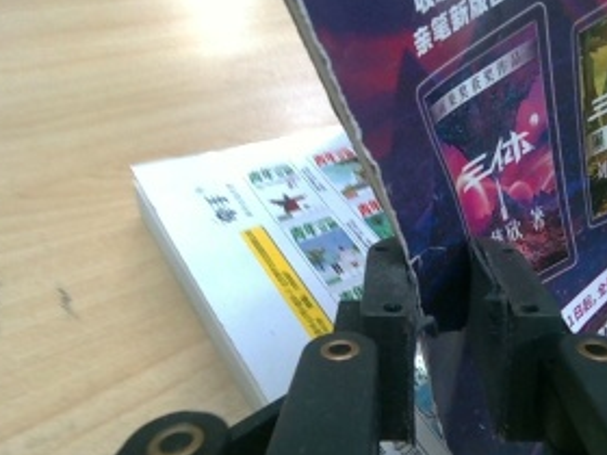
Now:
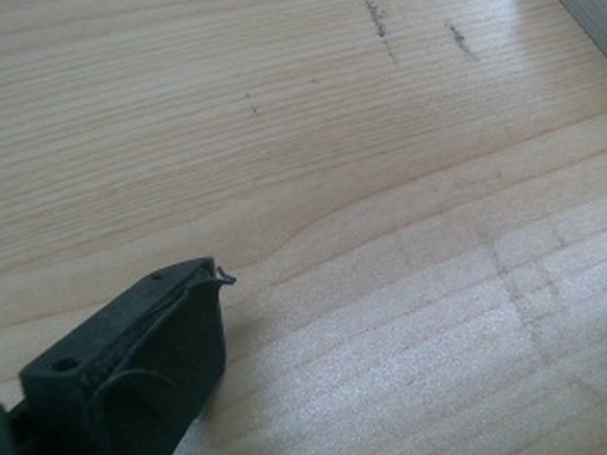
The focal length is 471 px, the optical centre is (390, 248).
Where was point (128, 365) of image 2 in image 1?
on the gripper
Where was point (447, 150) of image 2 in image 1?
[28, 412]
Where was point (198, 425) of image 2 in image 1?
out of view
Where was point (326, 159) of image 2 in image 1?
out of view
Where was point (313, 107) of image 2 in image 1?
out of view
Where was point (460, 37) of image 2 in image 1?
[67, 299]
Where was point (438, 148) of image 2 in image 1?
[21, 411]
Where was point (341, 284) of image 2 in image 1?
out of view
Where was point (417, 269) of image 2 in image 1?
out of view
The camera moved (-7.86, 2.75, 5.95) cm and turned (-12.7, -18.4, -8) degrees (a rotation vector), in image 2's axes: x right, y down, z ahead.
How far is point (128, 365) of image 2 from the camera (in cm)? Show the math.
Match in image 1: it moves with the camera, so can't triangulate
Depth ~ 6.1 cm
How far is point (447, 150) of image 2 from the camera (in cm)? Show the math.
Match in image 1: (28, 412)
Lens distortion: small
Corrected for the turn = (28, 412) rotated by (12.7, 18.4, 8) degrees = (226, 253)
Disparity in x = 226 - 447 = -221 px
Pixels from centre = 226 - 390 = -164 px
Depth = (focal length * move right - pixels from centre * move ahead) / disparity = (471 * (-7.86) - (-164) * 5.95) / (-221) = (-3702.06 - (-975.8)) / (-221) = -2726.26 / (-221) = 12.3 cm
